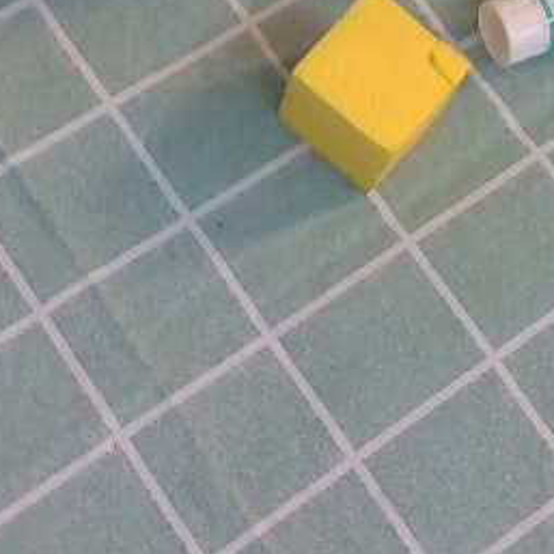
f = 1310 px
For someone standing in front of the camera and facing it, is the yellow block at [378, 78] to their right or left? Left.
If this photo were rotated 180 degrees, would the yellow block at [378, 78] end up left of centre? Yes.
